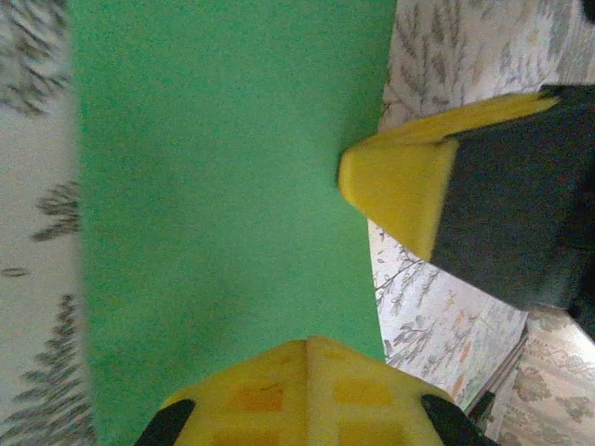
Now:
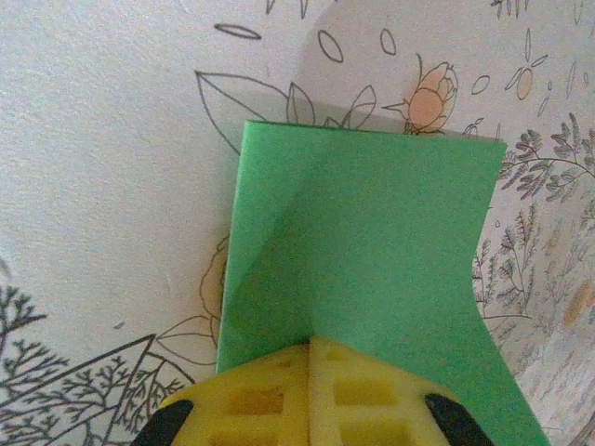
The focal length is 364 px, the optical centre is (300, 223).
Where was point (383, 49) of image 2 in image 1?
out of view
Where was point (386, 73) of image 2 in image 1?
out of view
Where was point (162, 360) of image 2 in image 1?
out of view
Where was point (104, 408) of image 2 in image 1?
out of view
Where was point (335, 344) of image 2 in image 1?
moved
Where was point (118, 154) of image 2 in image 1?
out of view
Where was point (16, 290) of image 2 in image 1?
out of view
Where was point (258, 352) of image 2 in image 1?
moved
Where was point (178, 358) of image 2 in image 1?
out of view
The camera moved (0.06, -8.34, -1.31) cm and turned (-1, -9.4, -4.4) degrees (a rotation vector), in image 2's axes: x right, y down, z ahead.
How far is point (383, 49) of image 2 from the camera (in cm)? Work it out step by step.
Match in image 1: out of view, so can't triangulate
Depth by eye ≈ 7.5 cm
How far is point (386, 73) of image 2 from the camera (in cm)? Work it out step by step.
Match in image 1: out of view, so can't triangulate
Depth by eye ≈ 7.8 cm
